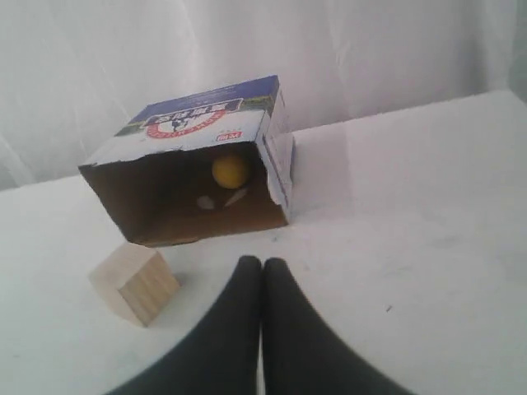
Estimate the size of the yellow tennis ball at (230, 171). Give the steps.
True span: about 5.7 cm
Opposite edges: (212, 171), (249, 171)
Span in pixels = 249 - 212 = 37 px
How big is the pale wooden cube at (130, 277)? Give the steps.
True span: about 8.7 cm
Opposite edges: (110, 255), (160, 309)
Span in pixels = sqrt((160 - 110)^2 + (309 - 255)^2) = 74 px
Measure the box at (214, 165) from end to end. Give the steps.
True span: about 29.8 cm
Opposite edges: (96, 194), (292, 147)
Span in pixels = sqrt((292 - 96)^2 + (194 - 147)^2) = 202 px
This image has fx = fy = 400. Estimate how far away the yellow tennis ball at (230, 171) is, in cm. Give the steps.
Distance from the camera = focal length * true span / span in pixels = 400 * 5.7 / 37 = 61.6 cm
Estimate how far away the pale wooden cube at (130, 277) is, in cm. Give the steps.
Distance from the camera = focal length * true span / span in pixels = 400 * 8.7 / 74 = 47.0 cm
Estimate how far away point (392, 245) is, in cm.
44.5
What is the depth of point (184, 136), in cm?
54.3
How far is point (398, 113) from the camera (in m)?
0.72
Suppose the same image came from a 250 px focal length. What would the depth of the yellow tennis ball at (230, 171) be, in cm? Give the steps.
Distance from the camera = focal length * true span / span in pixels = 250 * 5.7 / 37 = 38.5 cm
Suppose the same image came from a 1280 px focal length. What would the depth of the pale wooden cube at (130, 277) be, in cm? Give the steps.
Distance from the camera = focal length * true span / span in pixels = 1280 * 8.7 / 74 = 150.5 cm
